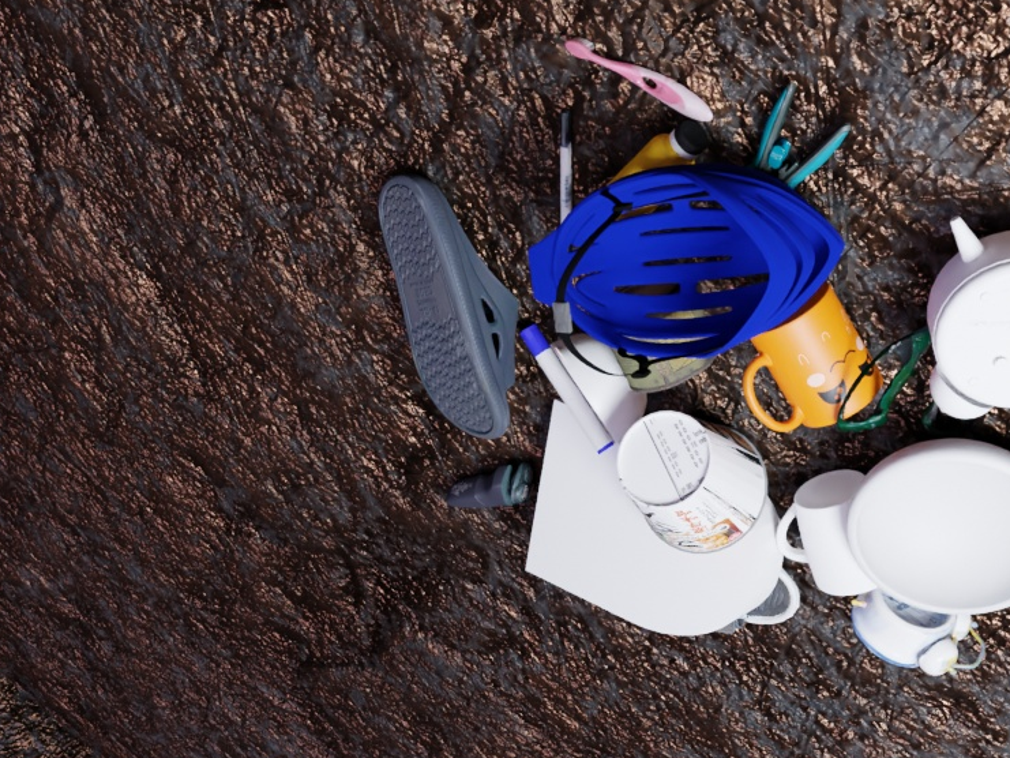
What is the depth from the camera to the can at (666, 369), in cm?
109.7
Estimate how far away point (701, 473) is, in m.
1.050
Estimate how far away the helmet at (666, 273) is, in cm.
93.6
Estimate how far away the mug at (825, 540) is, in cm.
114.3
